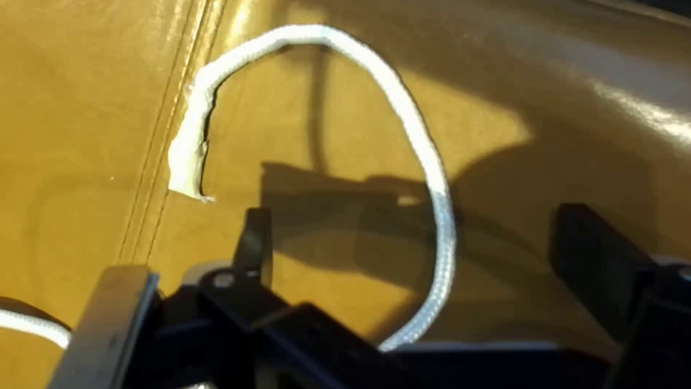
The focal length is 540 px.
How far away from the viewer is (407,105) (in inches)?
7.03

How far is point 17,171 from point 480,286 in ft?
0.621

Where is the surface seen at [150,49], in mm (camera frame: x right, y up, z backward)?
(-73, 54, -195)

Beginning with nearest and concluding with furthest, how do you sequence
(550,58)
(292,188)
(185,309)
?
(185,309) < (550,58) < (292,188)

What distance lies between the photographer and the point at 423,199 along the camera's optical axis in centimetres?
18.6

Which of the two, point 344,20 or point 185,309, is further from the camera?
point 344,20

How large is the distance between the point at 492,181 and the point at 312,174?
0.204 ft

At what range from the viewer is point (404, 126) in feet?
0.593

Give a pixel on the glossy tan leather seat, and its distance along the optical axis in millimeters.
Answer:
[0,91], 210 millimeters

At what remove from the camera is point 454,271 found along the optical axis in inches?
7.43

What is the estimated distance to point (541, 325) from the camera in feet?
0.611

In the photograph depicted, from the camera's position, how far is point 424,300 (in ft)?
0.634

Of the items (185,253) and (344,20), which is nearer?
(344,20)

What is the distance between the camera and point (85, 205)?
8.45 inches

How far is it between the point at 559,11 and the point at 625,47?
0.022m

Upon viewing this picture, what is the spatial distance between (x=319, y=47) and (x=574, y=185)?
0.313ft

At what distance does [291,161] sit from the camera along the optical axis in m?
0.194

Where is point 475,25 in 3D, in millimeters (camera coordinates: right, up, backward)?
(42, 54, -171)
